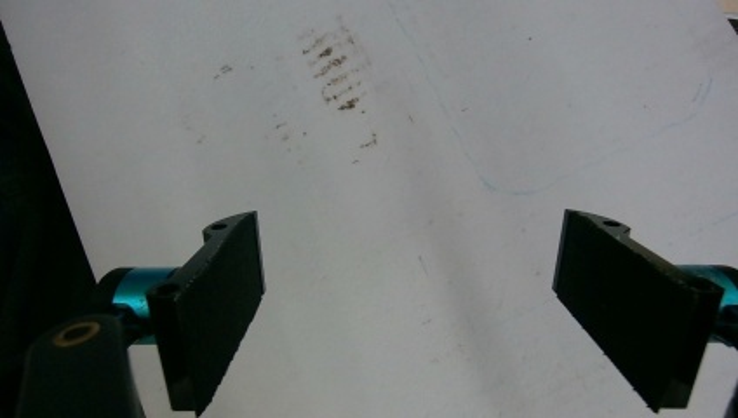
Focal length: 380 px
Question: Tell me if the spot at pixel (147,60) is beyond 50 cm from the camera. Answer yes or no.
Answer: No.

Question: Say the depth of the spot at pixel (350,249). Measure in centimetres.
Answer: Approx. 27.9 cm.

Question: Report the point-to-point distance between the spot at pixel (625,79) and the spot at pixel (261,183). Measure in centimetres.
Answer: Approx. 27.7 cm.

